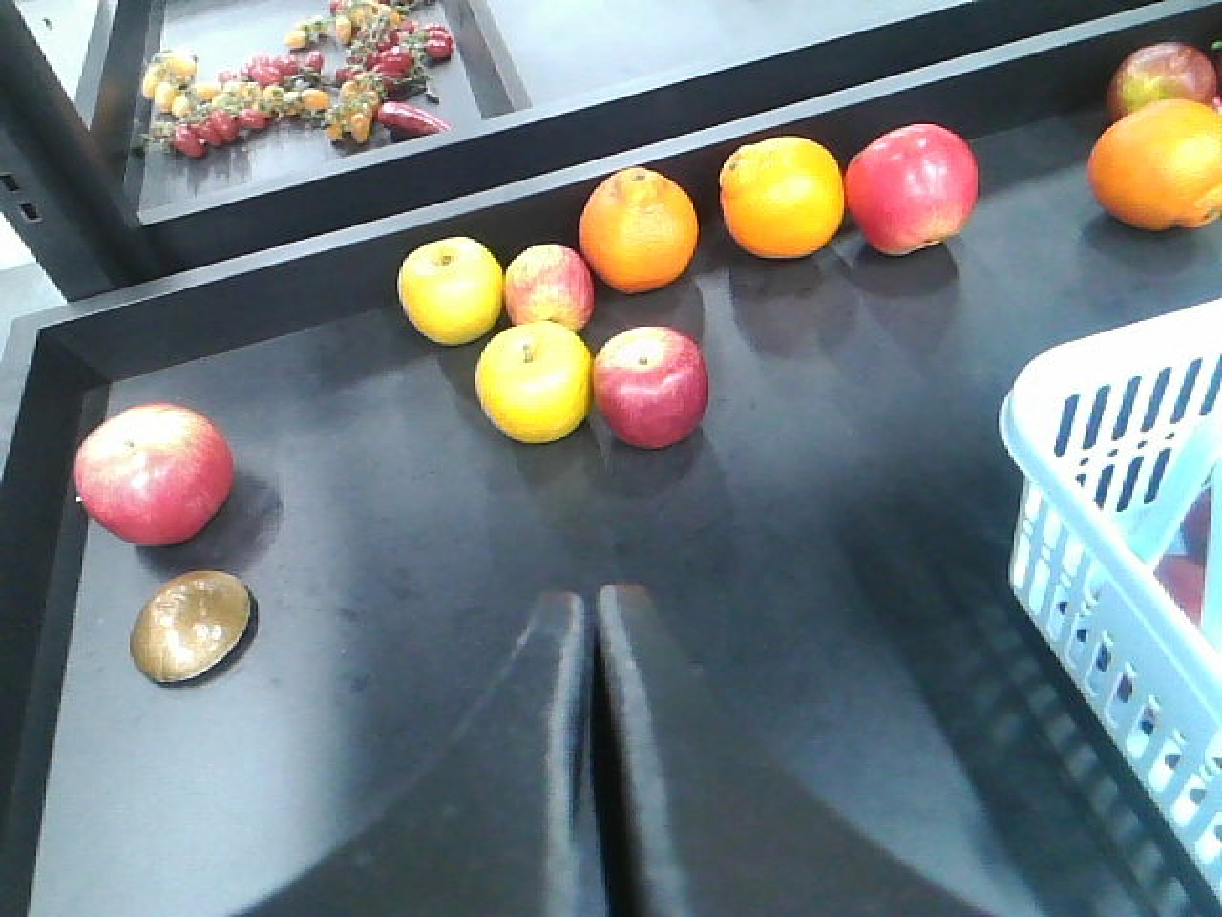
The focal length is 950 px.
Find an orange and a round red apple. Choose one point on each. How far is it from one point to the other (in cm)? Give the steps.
Orange: pixel (1156, 163), depth ≈ 66.9 cm
Round red apple: pixel (155, 469), depth ≈ 60.4 cm
Difference in the image plane ≈ 70.3 cm
Depth difference = 66.9 - 60.4 = 6.5 cm
Distance = sqrt(difference in the image plane^2 + depth difference^2) = sqrt(70.3^2 + 6.5^2) = 70.6 cm
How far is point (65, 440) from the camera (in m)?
0.716
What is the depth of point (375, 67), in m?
1.051
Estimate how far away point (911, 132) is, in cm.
69.6
